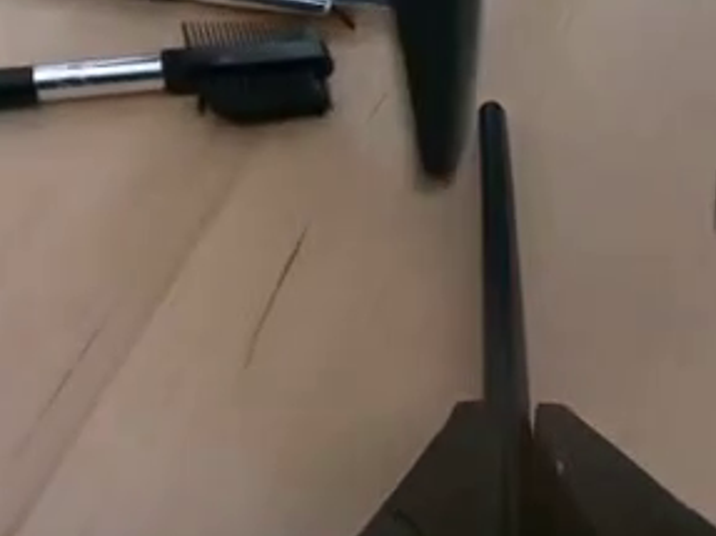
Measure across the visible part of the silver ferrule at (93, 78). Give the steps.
Real size ≈ 2.1 cm
Edge pixels: (33, 84), (162, 72)
Size in pixels = √((162 - 33)² + (84 - 72)²) = 130 px
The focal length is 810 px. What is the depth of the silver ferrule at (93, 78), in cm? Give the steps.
Depth = focal length · real size / size in pixels = 810 · 2.1 / 130 = 13.1 cm
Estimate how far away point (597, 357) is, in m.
0.129
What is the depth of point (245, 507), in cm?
10.7
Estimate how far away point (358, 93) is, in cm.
15.2
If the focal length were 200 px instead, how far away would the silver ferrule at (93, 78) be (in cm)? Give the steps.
Depth = focal length · real size / size in pixels = 200 · 2.1 / 130 = 3.2 cm
